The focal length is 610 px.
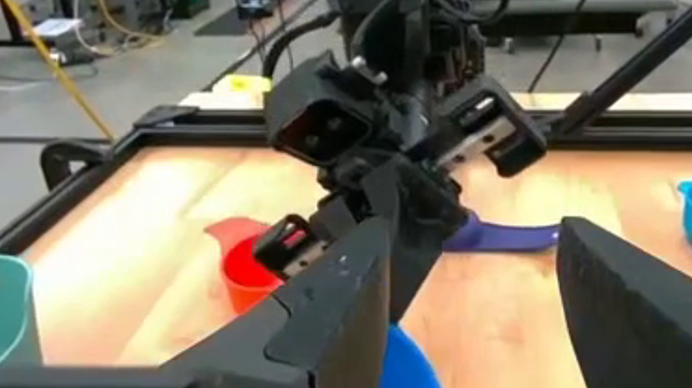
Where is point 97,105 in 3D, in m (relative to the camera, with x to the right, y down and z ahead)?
(-1.316, -0.480, 3.380)

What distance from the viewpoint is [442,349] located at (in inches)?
16.37

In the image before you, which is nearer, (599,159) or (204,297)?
(204,297)

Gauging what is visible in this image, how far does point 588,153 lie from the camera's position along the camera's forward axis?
635 mm

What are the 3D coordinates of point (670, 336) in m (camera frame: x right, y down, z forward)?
(0.036, 0.016, 0.065)

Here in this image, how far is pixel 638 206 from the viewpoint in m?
0.538

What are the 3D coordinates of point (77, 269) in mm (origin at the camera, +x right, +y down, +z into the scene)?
(-227, 63, 551)

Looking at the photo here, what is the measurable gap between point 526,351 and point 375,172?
0.598 feet

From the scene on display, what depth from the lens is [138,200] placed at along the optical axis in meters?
0.648

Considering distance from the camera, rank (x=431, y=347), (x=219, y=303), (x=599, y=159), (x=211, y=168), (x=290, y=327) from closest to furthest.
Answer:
1. (x=290, y=327)
2. (x=431, y=347)
3. (x=219, y=303)
4. (x=599, y=159)
5. (x=211, y=168)

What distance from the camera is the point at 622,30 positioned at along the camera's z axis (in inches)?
38.28

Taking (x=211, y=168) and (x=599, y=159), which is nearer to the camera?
(x=599, y=159)

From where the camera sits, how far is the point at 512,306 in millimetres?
444

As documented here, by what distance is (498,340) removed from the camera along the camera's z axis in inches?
16.37

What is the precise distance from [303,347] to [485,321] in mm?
391

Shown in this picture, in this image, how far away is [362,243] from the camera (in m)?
0.096

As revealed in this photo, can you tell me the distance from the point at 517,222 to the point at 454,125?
0.260m

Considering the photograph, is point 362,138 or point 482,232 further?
point 482,232

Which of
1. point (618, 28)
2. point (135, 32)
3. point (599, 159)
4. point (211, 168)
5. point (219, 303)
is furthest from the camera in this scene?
point (135, 32)

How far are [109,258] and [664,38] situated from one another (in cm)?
57.0

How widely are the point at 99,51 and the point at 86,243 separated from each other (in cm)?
405.7

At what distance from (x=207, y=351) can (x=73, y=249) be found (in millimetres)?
562

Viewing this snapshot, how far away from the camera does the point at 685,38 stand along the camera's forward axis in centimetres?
56.0
